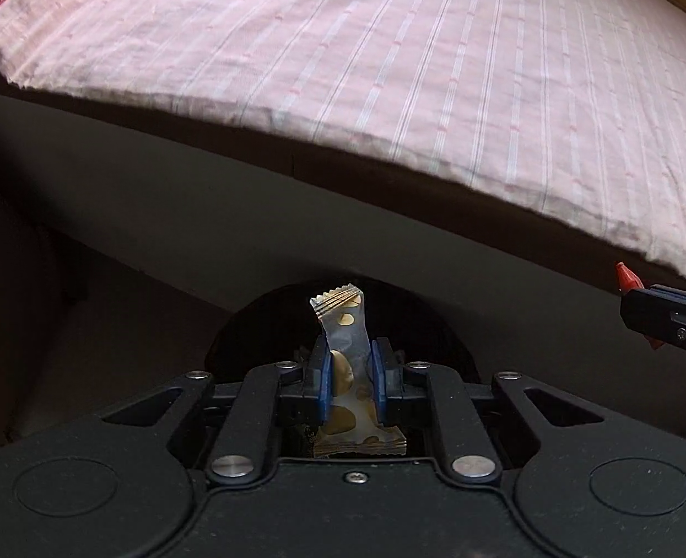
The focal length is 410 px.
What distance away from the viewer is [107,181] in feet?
1.552

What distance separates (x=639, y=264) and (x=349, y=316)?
0.197 m

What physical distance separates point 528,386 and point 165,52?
289 mm

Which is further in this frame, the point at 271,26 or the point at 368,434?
the point at 271,26

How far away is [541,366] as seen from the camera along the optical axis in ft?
1.657

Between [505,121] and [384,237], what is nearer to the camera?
[505,121]

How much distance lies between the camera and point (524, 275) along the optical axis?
347 millimetres

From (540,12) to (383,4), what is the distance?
16.3cm

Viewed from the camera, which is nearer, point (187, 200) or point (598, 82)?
point (598, 82)

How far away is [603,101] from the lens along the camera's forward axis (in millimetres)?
254

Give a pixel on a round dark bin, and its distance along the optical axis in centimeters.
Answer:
(247, 324), 46.7 centimeters

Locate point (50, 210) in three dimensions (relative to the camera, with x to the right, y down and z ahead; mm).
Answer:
(-623, -130, 706)

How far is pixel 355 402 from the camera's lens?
0.438ft

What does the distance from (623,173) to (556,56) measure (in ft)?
0.404

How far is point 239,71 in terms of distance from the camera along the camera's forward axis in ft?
0.759

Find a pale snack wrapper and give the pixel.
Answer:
[344, 341]

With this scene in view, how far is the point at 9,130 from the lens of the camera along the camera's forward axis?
1.427 feet

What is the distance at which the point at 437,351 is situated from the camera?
474 millimetres

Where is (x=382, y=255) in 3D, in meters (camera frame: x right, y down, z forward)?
(0.038, -0.023, 0.399)
